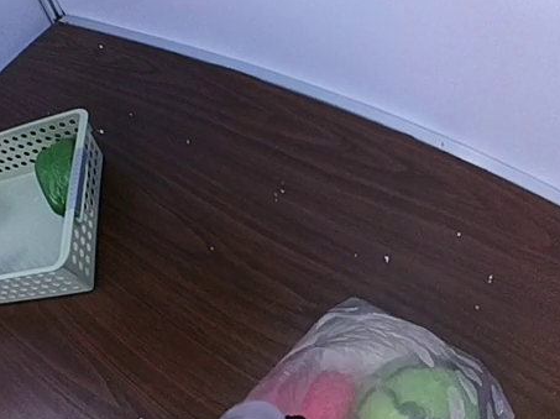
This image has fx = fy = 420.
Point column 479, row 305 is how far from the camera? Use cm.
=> Approximately 37.8 centimetres.
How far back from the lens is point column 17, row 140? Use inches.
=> Approximately 18.2 inches.
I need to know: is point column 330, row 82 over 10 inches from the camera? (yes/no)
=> Yes.
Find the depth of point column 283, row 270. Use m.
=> Approximately 0.419 metres.
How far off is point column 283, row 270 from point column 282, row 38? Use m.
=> Approximately 0.299 metres.
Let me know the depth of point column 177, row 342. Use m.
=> Approximately 0.389 metres.
